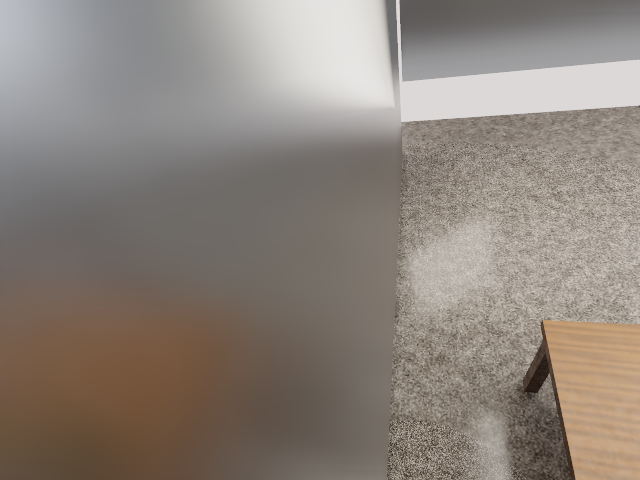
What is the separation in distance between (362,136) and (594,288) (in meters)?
2.622

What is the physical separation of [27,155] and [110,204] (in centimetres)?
6.5

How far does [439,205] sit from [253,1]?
11.830ft

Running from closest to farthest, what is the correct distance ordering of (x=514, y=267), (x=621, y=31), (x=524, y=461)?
(x=524, y=461), (x=514, y=267), (x=621, y=31)

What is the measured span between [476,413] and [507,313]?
81.7 cm

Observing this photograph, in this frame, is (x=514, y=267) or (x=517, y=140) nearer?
(x=514, y=267)

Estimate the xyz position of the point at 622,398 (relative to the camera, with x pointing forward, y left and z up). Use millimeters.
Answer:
(1874, -1415, -741)

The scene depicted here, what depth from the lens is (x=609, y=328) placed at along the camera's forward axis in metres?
2.088

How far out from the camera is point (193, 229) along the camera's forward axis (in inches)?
15.03

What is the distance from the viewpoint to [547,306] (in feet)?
9.975

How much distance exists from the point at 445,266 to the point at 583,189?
1538mm

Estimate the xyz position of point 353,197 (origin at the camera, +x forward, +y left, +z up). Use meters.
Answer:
(1.276, -0.107, 0.135)

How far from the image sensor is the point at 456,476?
2.458 metres

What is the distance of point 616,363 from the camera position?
1975 millimetres

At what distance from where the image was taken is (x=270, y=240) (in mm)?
576

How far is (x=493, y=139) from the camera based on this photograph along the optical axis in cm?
436.3

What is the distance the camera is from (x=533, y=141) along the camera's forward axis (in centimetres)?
422.4

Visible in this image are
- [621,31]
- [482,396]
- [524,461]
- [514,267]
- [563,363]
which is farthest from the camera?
[621,31]

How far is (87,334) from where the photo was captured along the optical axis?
261 mm

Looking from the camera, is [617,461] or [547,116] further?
[547,116]

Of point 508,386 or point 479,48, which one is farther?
point 479,48

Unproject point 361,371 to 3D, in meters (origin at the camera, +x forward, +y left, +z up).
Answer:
(1.452, -0.150, -0.477)

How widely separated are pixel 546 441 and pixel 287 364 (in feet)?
8.425
